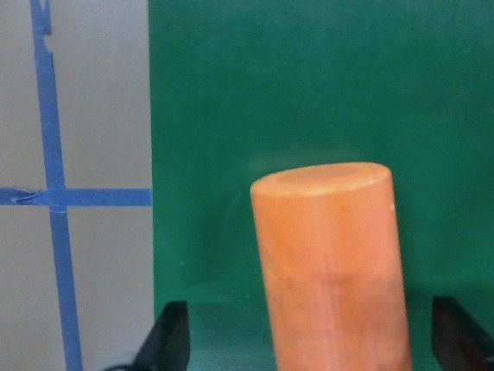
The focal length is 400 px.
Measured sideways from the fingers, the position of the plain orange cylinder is 0.5 cm to the right.
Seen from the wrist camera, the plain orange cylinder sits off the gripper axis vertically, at 3.2 cm up.
